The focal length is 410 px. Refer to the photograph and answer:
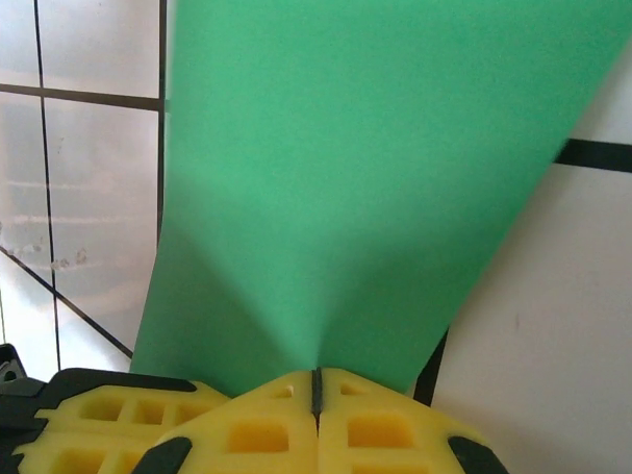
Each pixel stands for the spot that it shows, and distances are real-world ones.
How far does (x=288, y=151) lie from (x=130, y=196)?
0.082 metres

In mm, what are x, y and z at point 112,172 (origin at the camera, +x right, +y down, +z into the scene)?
(-78, -25, 155)

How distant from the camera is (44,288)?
0.223 m

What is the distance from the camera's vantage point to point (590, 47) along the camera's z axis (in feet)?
0.198

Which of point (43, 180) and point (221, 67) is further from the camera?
point (43, 180)

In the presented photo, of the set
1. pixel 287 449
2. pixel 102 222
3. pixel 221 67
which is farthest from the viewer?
pixel 102 222

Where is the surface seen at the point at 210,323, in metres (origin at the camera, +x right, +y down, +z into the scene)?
(-0.032, 0.026, 0.124)

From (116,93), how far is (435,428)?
0.482 ft

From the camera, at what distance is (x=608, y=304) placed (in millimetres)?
64

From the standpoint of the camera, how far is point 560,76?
6.3 centimetres

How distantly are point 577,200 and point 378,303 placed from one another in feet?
0.135

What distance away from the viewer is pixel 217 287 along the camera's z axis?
12.0 cm

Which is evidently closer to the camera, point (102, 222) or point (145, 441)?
point (145, 441)

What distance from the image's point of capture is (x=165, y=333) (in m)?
0.142

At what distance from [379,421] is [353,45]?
0.071 meters

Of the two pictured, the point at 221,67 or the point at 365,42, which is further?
the point at 221,67

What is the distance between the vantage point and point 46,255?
213 millimetres

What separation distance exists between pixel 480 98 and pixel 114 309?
0.162 metres

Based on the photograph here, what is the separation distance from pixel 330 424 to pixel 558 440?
0.133 ft

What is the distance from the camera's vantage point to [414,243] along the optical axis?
0.080 metres

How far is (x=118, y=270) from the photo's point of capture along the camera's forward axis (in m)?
0.164

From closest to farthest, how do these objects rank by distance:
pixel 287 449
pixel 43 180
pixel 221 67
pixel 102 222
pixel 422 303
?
pixel 287 449
pixel 422 303
pixel 221 67
pixel 102 222
pixel 43 180

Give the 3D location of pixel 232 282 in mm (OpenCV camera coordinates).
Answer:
(-23, 13, 115)
